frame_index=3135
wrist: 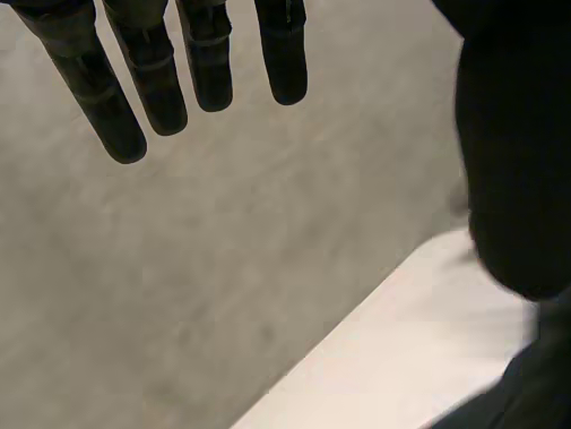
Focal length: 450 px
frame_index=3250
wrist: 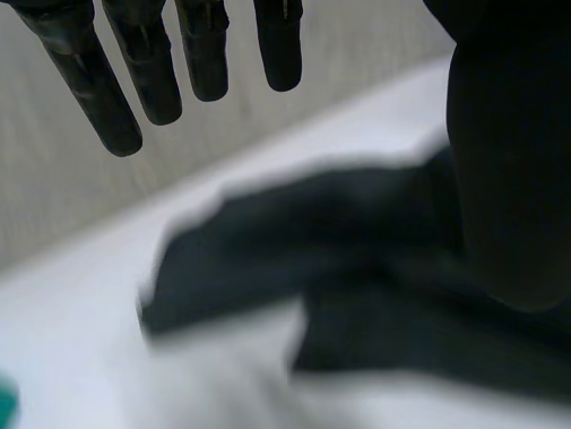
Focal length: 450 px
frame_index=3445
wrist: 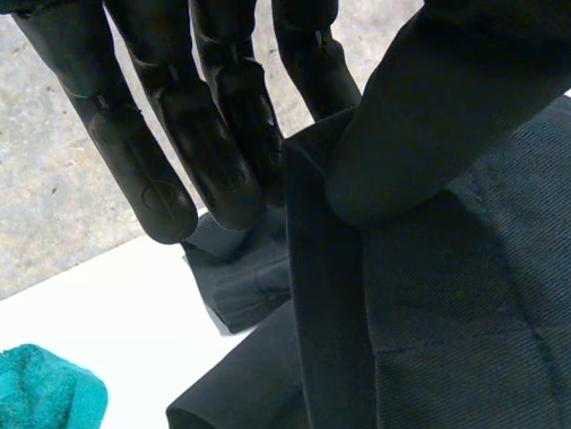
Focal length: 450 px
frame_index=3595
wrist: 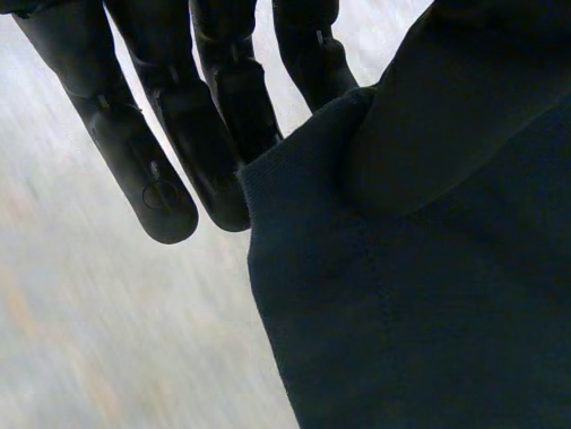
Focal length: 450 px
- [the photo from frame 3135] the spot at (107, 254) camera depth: 627 mm
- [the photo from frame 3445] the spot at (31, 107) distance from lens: 534 mm
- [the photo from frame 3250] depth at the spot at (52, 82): 605 mm
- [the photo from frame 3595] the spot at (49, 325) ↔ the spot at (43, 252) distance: 101 mm
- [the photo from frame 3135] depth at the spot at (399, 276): 832 mm
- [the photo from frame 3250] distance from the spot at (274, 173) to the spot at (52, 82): 323 mm
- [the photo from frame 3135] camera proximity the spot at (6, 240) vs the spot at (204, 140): The spot at (6, 240)
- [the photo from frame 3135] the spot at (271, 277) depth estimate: 751 mm
